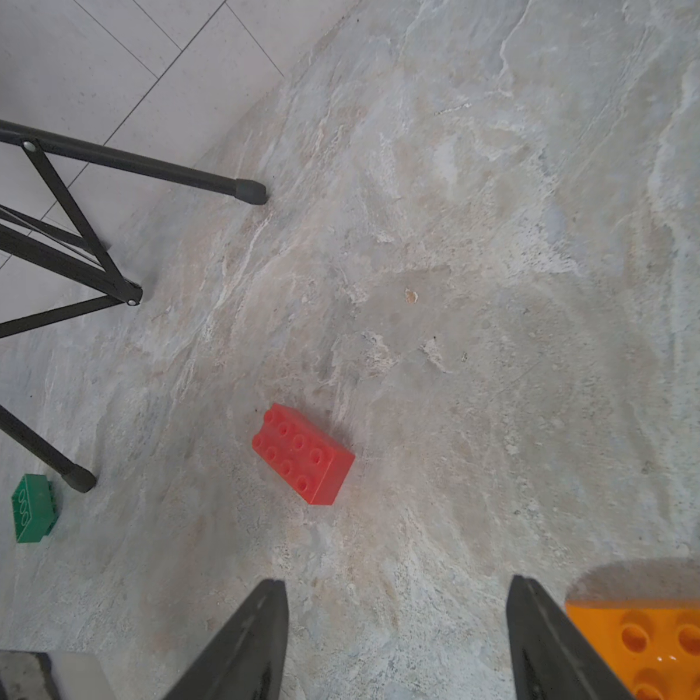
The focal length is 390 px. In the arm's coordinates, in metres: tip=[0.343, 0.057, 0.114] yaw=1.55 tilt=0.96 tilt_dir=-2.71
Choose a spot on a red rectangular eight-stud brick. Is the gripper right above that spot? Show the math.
Red rectangular eight-stud brick: at (304, 455)
Where the gripper would land: (516, 566)
Error right in the image ~ -0.111 m
Error up in the image ~ 0.051 m
Image right, in the arm's axes = (cos(yaw), sin(yaw)) = (cos(1.55), sin(1.55)) = (0.021, 1.000)
Image up, in the arm's axes = (-sin(yaw), cos(yaw)) = (-1.000, 0.021)
Move = error right * image right + error up * image up = -0.111 * (0.021, 1.000) + 0.051 * (-1.000, 0.021) = (-0.053, -0.110) m
Target = tip + move = (0.343, 0.057) + (-0.053, -0.110) = (0.290, -0.053) m
Distance to move = sqrt((-0.053)**2 + (-0.110)**2) = 0.122 m
Lined up (within 0.02 m)? 0.122 >= 0.02, so no
